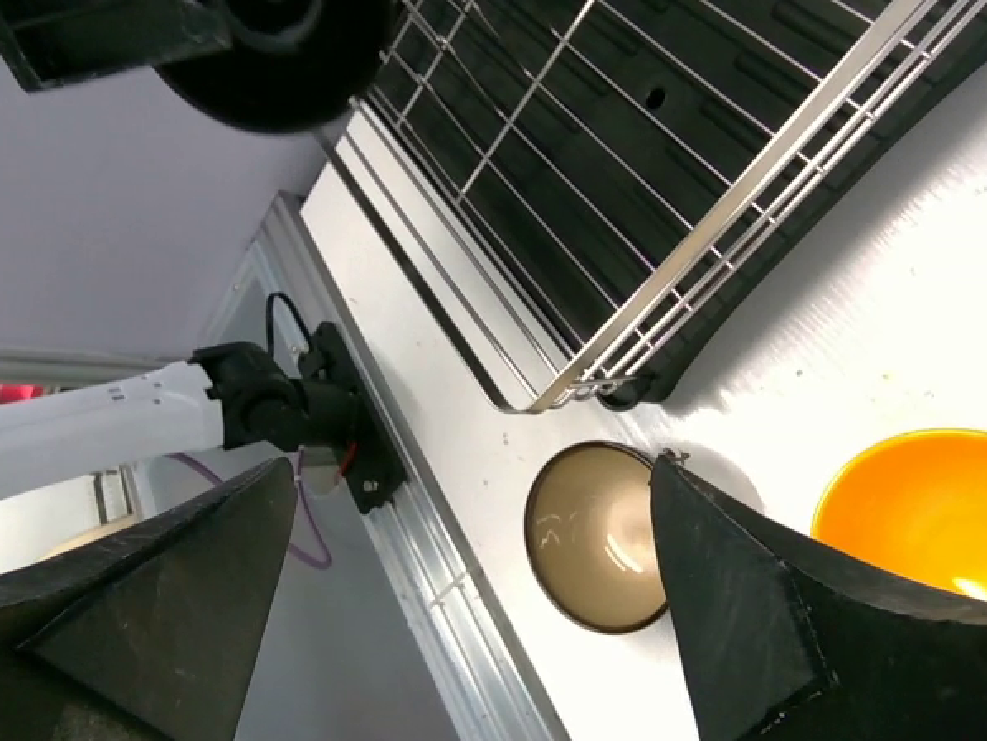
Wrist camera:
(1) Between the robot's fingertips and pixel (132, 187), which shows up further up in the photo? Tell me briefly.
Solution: In the photo, pixel (132, 187) appears further up.
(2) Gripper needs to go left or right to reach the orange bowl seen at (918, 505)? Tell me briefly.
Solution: From the hand's current position, the orange bowl seen at (918, 505) is to the right.
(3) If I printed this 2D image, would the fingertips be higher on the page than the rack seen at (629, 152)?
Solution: No.
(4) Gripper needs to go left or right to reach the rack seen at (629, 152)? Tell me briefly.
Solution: From the hand's current position, the rack seen at (629, 152) is to the right.
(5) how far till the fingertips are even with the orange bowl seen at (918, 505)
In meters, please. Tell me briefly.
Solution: The axial distance from the jaws to the orange bowl seen at (918, 505) is 0.074 m.
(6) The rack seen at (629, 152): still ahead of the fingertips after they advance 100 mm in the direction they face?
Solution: Yes
